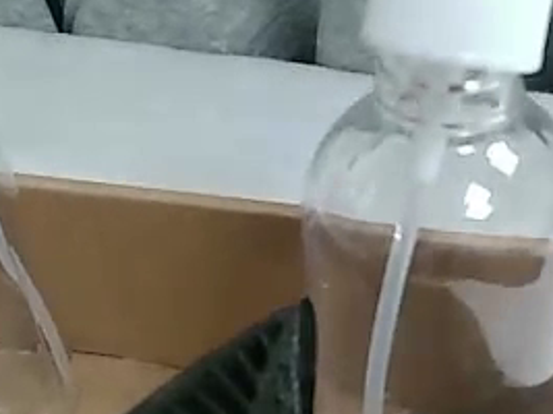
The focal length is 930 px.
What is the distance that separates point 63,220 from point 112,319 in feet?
0.100

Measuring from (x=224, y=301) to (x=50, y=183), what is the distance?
47 mm

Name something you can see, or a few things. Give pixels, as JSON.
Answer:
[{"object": "capped bottle", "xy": [450, 326]}]

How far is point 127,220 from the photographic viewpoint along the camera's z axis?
213 millimetres

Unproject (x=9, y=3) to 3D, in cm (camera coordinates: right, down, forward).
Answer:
(-10.8, -8.3, 39.9)

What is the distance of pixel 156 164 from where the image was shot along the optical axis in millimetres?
323

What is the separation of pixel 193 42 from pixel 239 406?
0.923ft

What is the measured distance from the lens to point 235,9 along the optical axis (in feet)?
1.190

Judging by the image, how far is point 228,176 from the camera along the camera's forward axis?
0.315 metres

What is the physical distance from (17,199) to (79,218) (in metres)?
0.014

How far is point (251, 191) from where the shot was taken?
1.012 ft

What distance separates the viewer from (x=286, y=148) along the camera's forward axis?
325 mm

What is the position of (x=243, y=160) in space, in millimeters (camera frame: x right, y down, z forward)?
(-11, -16, 322)

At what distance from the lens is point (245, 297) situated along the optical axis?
220 millimetres

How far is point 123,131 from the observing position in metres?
0.342
